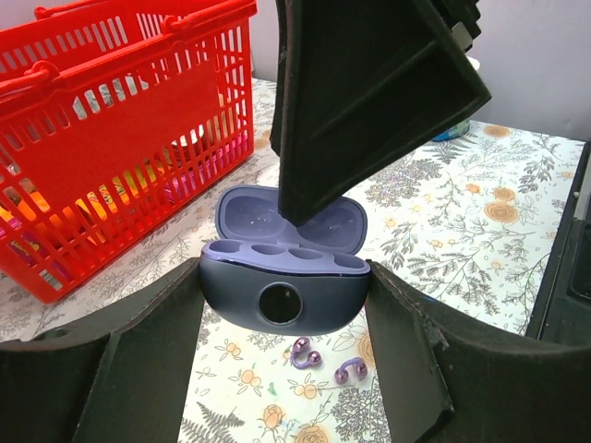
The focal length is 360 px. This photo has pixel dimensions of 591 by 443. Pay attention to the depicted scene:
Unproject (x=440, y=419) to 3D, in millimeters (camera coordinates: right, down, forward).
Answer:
(32, 41, 75)

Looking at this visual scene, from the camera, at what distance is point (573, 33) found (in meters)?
0.53

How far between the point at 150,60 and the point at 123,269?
254mm

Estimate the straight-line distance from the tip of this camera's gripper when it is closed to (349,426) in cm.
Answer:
21.8

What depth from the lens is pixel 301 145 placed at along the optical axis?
12.8 centimetres

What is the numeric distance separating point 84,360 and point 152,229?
478mm

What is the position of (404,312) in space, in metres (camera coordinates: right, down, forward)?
(0.032, 0.024, 0.099)

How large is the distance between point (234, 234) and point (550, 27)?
651 mm

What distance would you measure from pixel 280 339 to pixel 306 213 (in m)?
0.26

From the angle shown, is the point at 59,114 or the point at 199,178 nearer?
the point at 59,114

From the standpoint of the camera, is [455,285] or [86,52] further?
[86,52]

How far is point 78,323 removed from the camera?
82mm

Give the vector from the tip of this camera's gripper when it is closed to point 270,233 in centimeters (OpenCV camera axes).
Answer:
(-0.6, -1.4, 0.1)

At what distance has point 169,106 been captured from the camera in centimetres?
43.8

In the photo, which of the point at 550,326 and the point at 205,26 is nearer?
the point at 550,326

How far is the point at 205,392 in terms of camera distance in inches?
13.13

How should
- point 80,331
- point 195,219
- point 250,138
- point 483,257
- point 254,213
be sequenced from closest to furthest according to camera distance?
point 80,331, point 254,213, point 483,257, point 195,219, point 250,138

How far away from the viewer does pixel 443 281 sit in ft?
1.30

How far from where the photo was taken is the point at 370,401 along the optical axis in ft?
1.02

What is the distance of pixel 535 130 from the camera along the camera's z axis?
2.086 feet

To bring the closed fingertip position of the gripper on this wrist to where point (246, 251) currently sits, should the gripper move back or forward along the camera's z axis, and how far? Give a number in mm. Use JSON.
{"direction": "back", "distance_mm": 19}

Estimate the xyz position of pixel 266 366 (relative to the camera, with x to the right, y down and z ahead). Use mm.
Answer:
(-21, 136, 346)

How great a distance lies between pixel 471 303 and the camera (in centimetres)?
37.2

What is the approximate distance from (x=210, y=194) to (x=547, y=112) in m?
0.58

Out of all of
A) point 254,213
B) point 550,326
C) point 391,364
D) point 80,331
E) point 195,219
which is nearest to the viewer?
point 80,331

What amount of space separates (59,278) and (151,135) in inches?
7.79

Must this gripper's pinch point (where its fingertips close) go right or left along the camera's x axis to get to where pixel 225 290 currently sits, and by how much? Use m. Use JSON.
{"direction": "left", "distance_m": 0.020}
